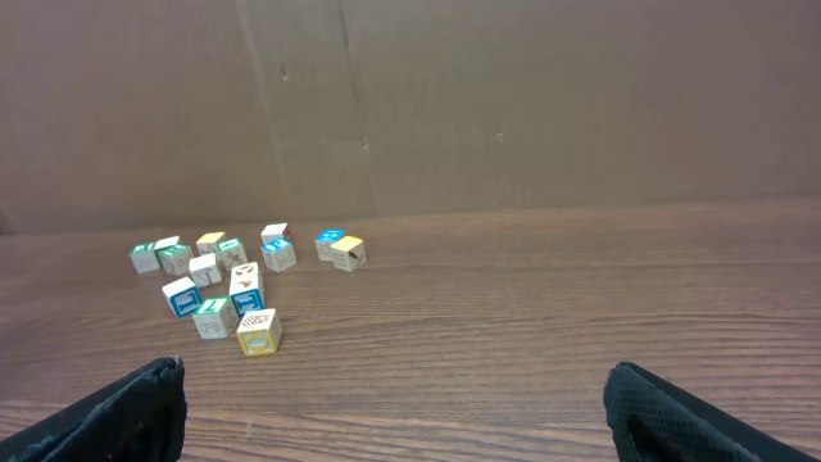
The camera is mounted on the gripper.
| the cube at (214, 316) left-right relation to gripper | left |
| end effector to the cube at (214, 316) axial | 26.4 centimeters |
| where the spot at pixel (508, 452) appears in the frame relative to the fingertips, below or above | below |
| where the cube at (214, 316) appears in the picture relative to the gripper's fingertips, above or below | above |
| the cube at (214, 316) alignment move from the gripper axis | 19.1 centimeters to the left / 17.7 centimeters down |
